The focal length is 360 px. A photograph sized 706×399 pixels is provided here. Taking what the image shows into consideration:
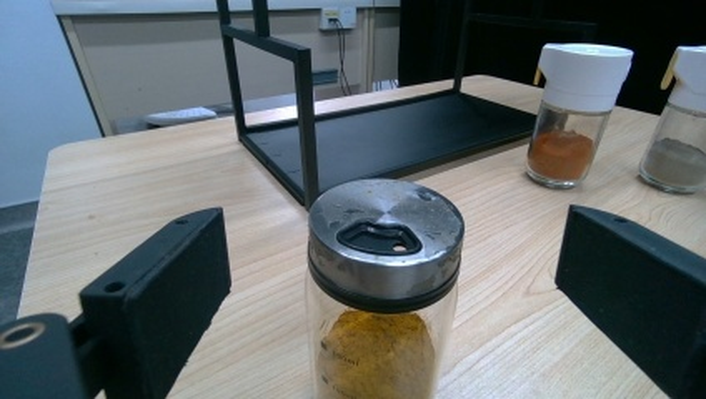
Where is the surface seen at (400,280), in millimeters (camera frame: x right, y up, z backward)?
(16, -28, -125)

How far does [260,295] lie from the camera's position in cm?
27.0

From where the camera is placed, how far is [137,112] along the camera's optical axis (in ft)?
4.944

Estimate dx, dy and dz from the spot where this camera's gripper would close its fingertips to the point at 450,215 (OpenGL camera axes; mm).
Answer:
(30, 1, -32)

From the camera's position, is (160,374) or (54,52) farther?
(54,52)

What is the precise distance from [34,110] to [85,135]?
178mm

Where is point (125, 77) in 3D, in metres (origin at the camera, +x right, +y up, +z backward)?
(-0.905, 0.491, -1.429)

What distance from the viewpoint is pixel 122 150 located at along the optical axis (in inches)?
20.27

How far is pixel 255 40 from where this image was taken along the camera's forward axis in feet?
1.162

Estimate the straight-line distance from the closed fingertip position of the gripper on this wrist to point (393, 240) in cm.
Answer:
2.3

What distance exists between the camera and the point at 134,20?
53.38 inches

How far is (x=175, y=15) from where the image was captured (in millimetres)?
1421

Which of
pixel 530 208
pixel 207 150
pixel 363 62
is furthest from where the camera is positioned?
pixel 363 62

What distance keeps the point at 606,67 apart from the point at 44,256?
0.547 metres

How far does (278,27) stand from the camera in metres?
1.591

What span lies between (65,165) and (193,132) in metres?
0.176

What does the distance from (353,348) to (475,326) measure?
0.148m

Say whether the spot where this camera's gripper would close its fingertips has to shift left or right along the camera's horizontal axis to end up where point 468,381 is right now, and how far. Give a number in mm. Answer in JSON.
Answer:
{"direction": "right", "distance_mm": 61}

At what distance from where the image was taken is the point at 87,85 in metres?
1.390

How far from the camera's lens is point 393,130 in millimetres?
569

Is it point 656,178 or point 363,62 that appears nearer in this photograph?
point 656,178

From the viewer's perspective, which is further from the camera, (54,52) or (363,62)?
(363,62)

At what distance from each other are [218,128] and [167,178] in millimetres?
173

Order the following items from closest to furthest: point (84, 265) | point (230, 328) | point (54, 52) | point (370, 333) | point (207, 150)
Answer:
point (370, 333) → point (230, 328) → point (84, 265) → point (207, 150) → point (54, 52)

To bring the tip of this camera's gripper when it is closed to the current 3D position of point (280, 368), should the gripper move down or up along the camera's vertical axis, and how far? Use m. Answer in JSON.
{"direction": "down", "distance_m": 0.094}

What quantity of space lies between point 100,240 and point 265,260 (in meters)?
0.160

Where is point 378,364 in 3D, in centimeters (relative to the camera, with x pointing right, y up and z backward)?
(1.0, -6.5, -14.1)
